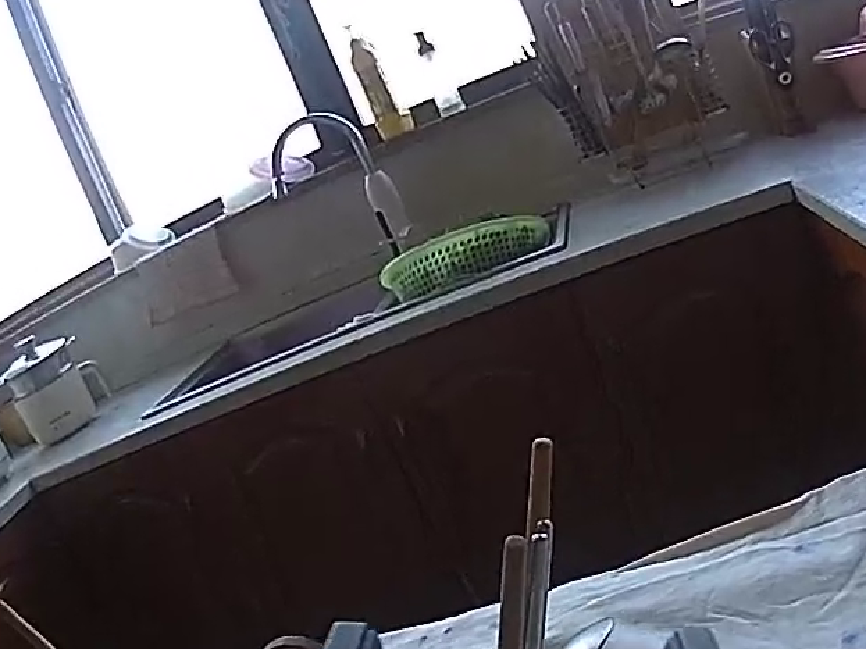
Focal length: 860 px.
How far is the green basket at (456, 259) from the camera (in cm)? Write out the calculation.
True span ~ 29.8 cm
Edge pixels: (384, 288), (546, 221)
Span in the image = sqrt((546 - 384)**2 + (288 - 221)**2) = 175 px
Distance = focal length * true span / span in the image = 860 * 29.8 / 175 = 146.4 cm
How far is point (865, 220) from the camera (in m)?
0.83
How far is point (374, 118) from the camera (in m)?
1.75
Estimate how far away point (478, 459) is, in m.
1.41
